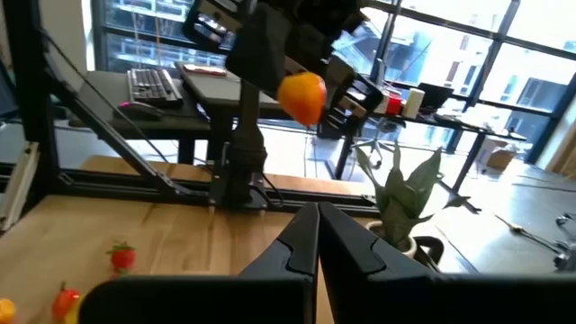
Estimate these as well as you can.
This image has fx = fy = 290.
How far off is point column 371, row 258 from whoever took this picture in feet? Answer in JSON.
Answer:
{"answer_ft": 0.2}
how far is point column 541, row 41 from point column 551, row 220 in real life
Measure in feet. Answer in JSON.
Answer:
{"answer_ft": 7.9}
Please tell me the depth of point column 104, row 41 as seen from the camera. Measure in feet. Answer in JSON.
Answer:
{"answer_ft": 10.1}
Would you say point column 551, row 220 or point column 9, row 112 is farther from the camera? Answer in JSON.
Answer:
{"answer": "point column 551, row 220"}
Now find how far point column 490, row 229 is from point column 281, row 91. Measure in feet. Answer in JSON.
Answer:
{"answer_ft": 9.9}
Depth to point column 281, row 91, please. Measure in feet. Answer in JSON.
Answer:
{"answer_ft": 0.6}
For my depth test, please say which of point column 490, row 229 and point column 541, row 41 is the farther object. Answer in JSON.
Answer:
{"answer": "point column 541, row 41"}
